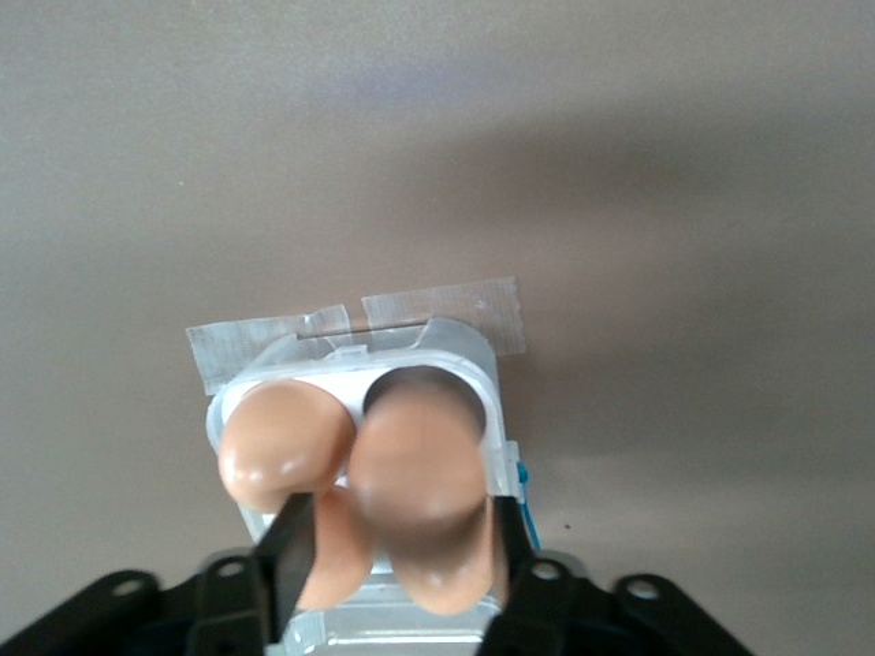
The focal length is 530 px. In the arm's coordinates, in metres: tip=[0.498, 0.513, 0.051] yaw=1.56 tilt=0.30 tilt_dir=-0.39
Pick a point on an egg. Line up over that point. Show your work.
Egg: pixel (417, 499)
Where the gripper would land: (406, 522)
Offset right in the picture ~ 0.006 m
Offset up in the picture ~ 0.019 m
Picture right, in the arm's axes = (cos(yaw), sin(yaw)) = (cos(1.56), sin(1.56)) = (0.011, 1.000)
Picture up, in the arm's axes = (-sin(yaw), cos(yaw)) = (-1.000, 0.011)
Move = offset right * picture right + offset up * picture up = 0.006 * (0.011, 1.000) + 0.019 * (-1.000, 0.011) = (-0.019, 0.006) m
Target = tip + move = (0.498, 0.513) + (-0.019, 0.006) = (0.479, 0.519) m
Distance to move = sqrt((-0.019)**2 + 0.006**2) = 0.01992 m
Lined up to begin with (within 0.02 m)? 0.01992 < 0.02, so yes
